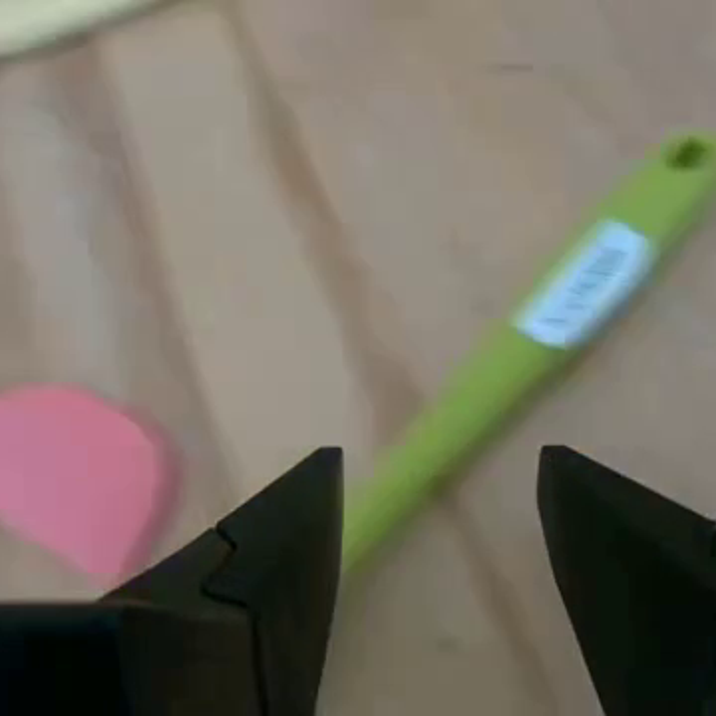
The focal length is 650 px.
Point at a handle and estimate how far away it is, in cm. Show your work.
Location: (623, 241)
Opposite edges: (501, 326), (555, 373)
Span in the image = √((555 - 501)² + (373 - 326)²) = 72 px
Actual span ≈ 1.4 cm
Distance = focal length × actual span / span in the image = 650 × 1.4 / 72 = 12.6 cm
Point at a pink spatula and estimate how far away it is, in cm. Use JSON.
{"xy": [66, 460], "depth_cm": 16.7}
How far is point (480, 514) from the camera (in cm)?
13.4
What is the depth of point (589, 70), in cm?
15.6
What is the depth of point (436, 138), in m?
0.16
